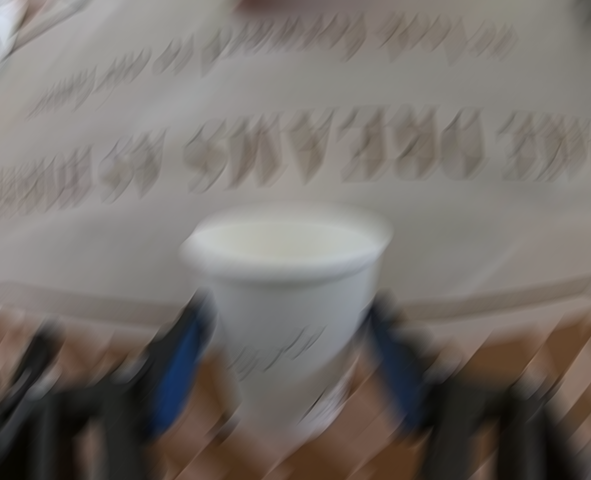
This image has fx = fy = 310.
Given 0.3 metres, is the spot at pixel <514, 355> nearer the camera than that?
Yep

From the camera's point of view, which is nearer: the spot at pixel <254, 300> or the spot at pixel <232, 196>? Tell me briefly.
That would be the spot at pixel <254, 300>.

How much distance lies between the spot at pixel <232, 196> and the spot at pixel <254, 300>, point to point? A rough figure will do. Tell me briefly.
approx 0.08 metres

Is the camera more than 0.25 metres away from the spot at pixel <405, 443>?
Nope

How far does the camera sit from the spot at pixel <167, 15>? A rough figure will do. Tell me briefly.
Its depth is about 0.14 metres.

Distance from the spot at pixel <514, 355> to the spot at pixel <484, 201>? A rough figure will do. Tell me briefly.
roughly 0.10 metres

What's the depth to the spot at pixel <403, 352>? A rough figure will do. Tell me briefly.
Depth: 0.08 metres.

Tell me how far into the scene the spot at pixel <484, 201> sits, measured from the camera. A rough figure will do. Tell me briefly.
That's 0.14 metres.

